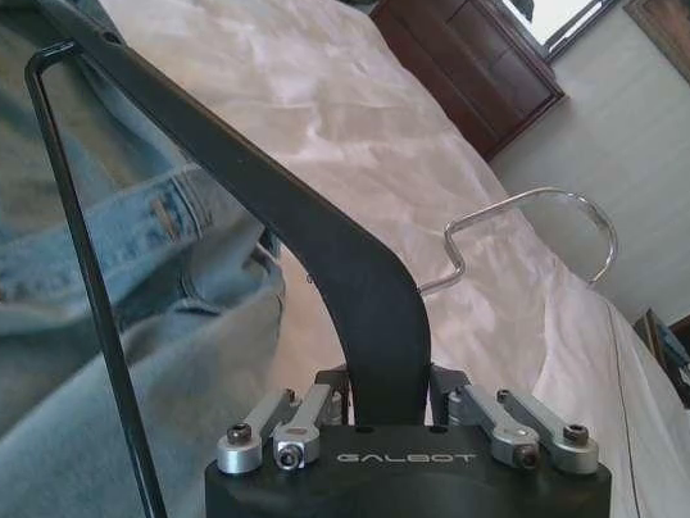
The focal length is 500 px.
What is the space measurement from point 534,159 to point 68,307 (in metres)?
3.430

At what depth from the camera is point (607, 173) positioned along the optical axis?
3184 mm

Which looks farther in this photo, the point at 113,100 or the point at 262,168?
the point at 113,100

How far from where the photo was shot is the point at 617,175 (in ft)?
10.367

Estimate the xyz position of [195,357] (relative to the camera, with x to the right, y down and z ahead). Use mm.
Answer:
(-94, 62, 321)

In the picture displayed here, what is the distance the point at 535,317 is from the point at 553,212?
2.609m

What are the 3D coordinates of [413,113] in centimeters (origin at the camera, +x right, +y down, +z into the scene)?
(17.9, -37.7, 129.9)

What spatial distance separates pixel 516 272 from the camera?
1151mm

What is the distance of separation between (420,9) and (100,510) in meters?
3.192

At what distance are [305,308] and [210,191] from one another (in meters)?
0.213

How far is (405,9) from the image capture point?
2.988 meters

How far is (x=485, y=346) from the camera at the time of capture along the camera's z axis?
741 millimetres

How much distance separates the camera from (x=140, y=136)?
1.678 ft

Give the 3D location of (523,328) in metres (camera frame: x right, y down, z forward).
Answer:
(0.331, 0.129, 0.912)

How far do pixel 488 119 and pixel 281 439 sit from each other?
3.072 meters

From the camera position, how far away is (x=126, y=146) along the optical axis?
1.688 ft

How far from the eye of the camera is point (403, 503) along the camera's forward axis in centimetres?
9.8

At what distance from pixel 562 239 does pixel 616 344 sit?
2487mm

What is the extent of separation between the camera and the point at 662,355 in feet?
5.953

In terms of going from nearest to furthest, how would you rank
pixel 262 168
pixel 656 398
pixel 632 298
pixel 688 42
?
pixel 262 168 → pixel 656 398 → pixel 688 42 → pixel 632 298

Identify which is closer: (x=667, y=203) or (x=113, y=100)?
(x=113, y=100)

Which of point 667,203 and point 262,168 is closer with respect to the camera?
point 262,168

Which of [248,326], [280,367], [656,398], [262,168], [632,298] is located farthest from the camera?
[632,298]
